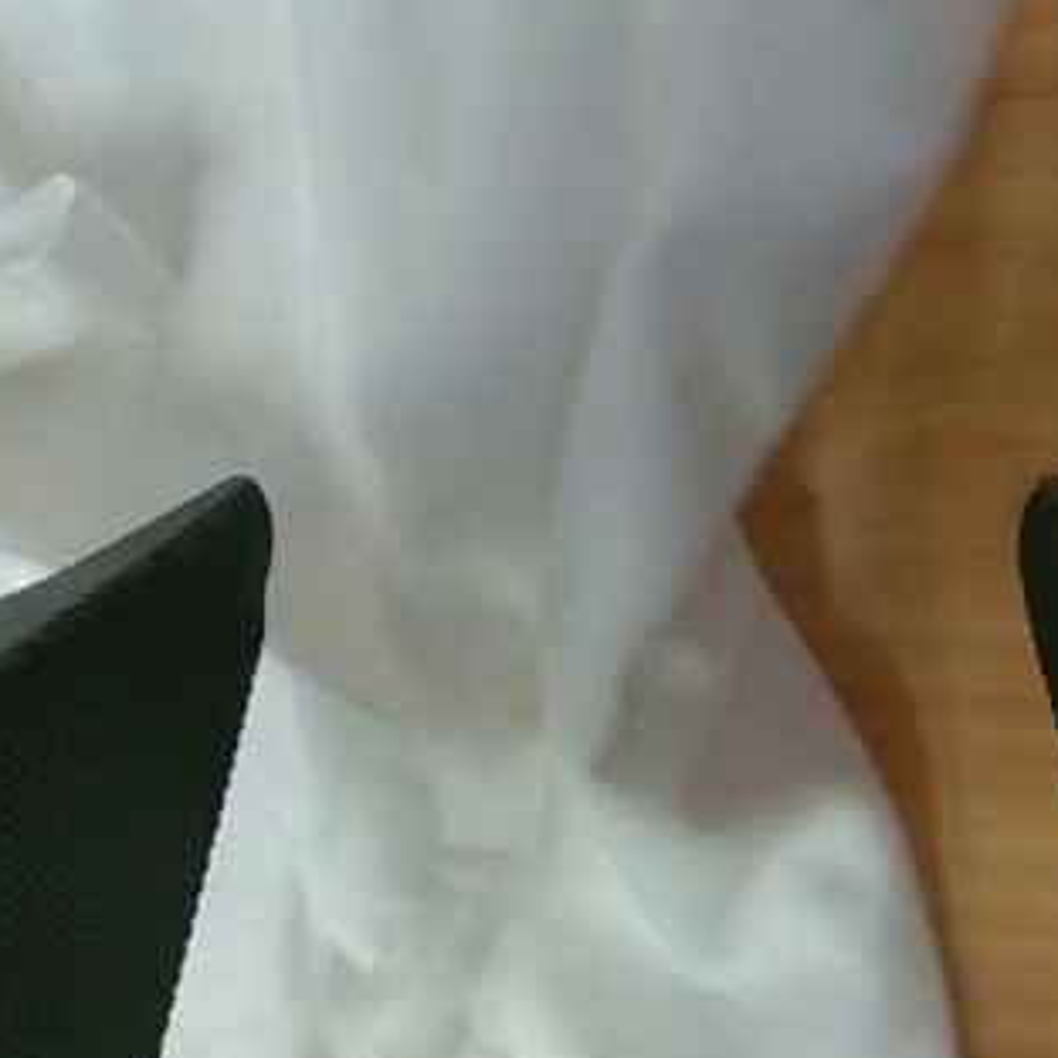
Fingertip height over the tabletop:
3 centimeters
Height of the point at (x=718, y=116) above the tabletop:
4 centimeters
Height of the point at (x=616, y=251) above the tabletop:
3 centimeters
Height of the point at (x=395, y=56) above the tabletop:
3 centimeters
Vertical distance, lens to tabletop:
17 centimeters
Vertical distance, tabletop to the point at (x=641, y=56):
3 centimeters
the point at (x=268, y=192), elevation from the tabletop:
0 centimeters
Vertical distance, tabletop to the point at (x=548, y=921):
0 centimeters
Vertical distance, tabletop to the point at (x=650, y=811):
3 centimeters
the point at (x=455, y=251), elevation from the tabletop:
3 centimeters
